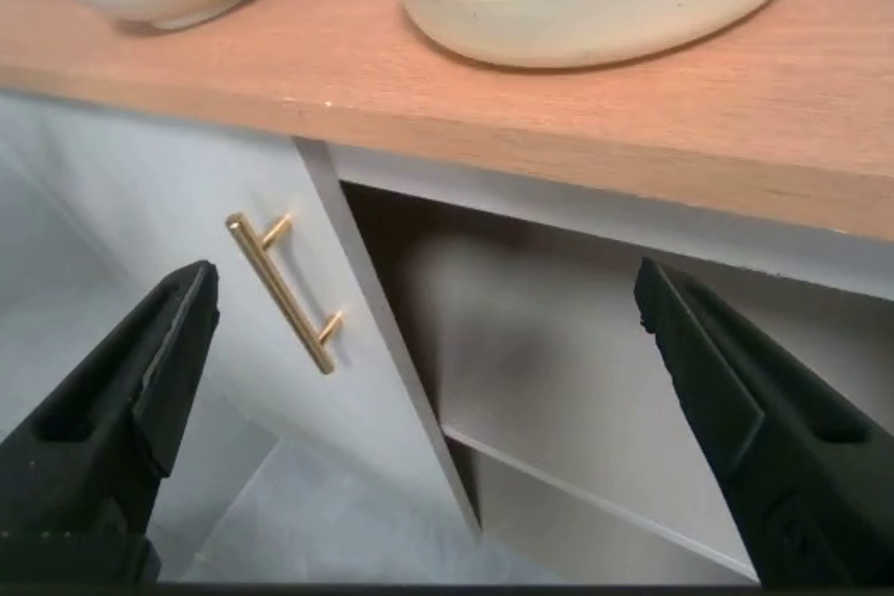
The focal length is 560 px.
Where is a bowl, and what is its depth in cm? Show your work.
Pixel: (511, 24)
Edge pixels: (418, 25), (727, 25)
Size in the image = 727 - 418 = 309 px
Real size ≈ 8.9 cm
Distance from the camera = focal length * real size / size in the image = 560 * 8.9 / 309 = 16.1 cm
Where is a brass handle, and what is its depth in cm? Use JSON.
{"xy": [252, 244], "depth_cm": 28.8}
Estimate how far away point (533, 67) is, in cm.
16.5
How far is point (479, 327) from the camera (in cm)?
53.8
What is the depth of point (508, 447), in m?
0.455
